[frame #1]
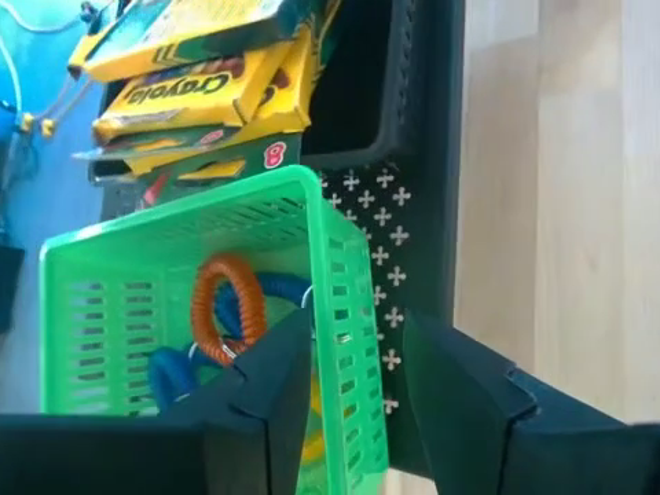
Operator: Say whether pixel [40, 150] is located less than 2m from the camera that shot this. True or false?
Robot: False
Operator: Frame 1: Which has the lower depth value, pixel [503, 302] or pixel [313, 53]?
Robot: Pixel [313, 53]
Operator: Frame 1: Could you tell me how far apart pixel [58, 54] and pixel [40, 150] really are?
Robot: 0.577m
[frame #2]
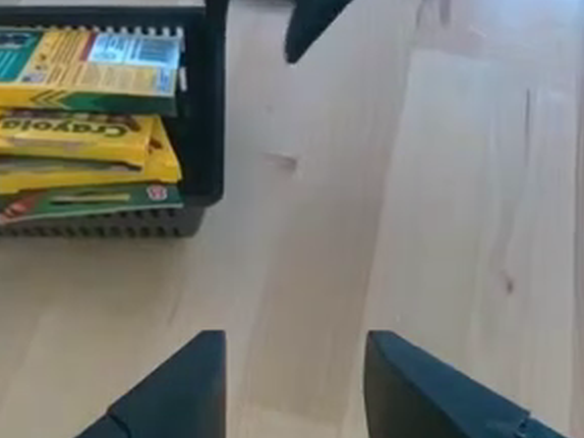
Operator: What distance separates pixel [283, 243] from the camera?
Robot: 0.318m
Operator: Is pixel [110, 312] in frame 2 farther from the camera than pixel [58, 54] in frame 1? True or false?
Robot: False
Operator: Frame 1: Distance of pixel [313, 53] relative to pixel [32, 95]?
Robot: 3.098m
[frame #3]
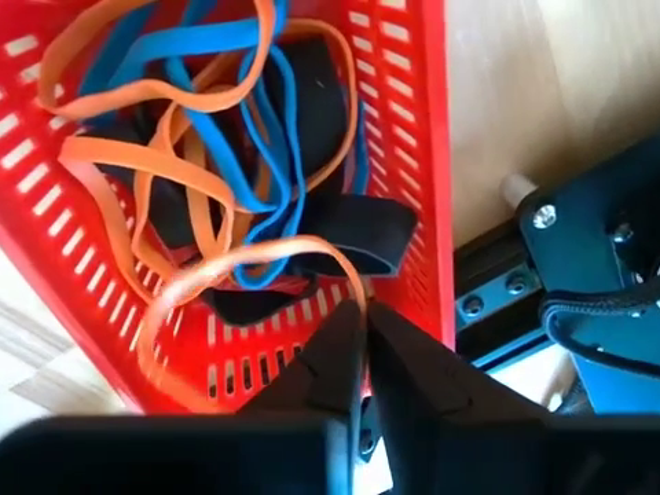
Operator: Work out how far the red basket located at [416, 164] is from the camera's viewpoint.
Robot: 0.126m
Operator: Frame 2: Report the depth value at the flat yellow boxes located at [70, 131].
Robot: 0.255m
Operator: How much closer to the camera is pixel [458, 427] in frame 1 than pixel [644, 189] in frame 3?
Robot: 0.097m
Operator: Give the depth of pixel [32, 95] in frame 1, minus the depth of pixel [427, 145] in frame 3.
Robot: 2.453m
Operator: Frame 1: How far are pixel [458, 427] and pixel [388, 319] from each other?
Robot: 0.100m
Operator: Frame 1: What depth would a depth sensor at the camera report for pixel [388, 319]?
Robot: 0.174m
